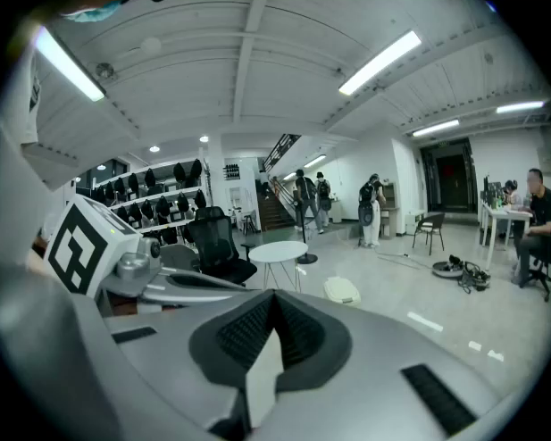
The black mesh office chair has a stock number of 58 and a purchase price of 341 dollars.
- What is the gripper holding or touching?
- There is a thin, flat white piece between its jaws, but it's unclear what it is.
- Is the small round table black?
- No, the round table has a white top.
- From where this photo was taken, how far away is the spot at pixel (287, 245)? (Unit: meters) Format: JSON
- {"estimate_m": 1.20}
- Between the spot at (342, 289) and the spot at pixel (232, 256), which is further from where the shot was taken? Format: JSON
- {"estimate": "spot at pixel (232, 256)"}
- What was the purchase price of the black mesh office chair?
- 341 dollars
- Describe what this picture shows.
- A wide-angle view from a gripper shows a bright indoor workspace with several people, a small round white table, chairs, shelves of dark items and a staircase at the back.
